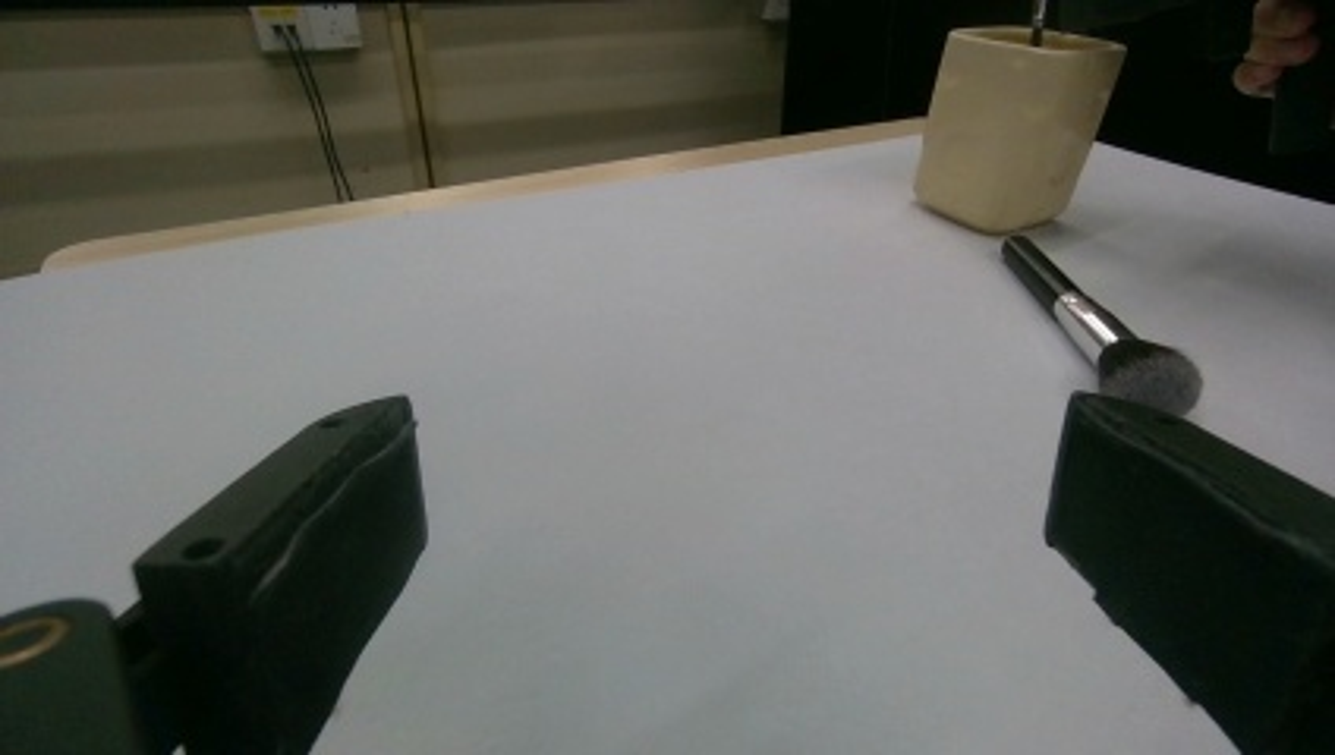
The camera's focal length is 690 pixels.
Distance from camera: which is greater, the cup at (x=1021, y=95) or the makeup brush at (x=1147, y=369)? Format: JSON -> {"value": "cup"}
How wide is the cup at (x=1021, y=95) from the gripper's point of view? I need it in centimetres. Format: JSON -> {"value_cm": 9.8}
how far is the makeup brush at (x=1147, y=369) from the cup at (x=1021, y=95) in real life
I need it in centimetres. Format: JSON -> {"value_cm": 19.4}
